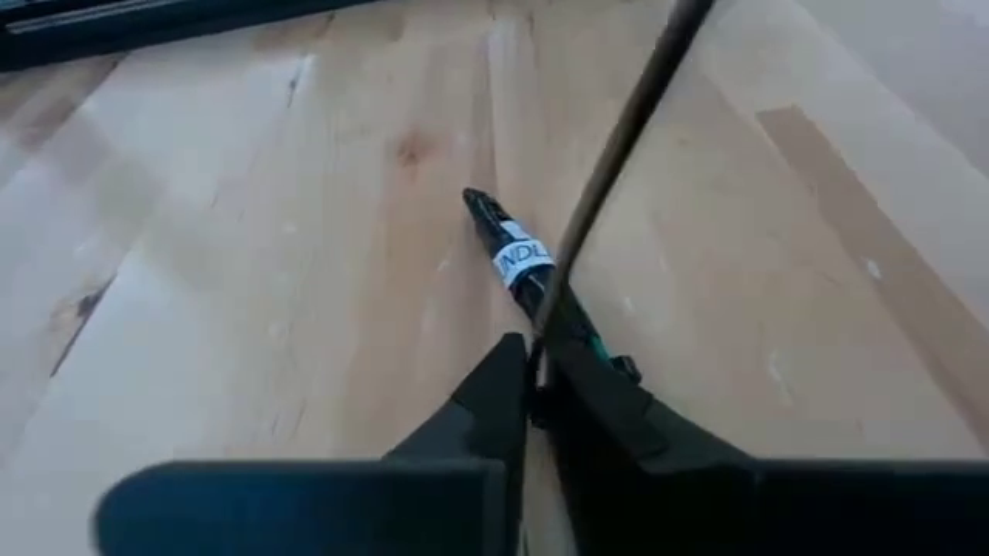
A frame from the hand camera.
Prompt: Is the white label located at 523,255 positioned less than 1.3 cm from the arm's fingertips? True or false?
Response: false

